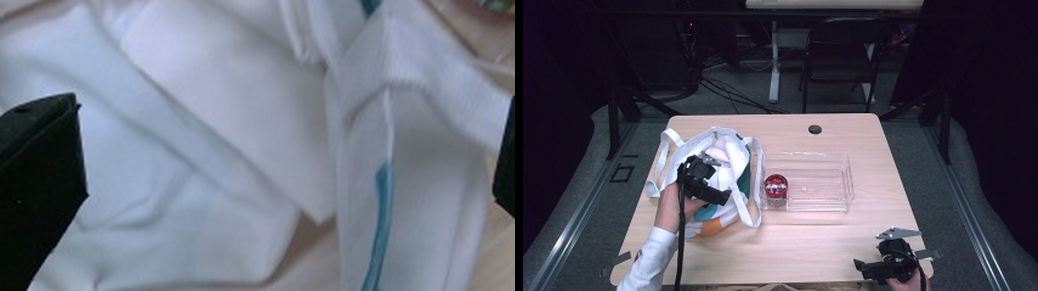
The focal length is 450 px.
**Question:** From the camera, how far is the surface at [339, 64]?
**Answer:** ~5.8in

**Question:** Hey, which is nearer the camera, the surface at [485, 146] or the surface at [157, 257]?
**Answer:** the surface at [485, 146]

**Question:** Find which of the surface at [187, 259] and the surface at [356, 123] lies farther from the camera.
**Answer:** the surface at [187, 259]

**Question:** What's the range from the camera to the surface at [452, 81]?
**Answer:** ~4.7in

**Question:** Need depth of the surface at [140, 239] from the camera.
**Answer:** ~8.3in

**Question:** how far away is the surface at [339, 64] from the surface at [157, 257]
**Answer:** ~4.4in

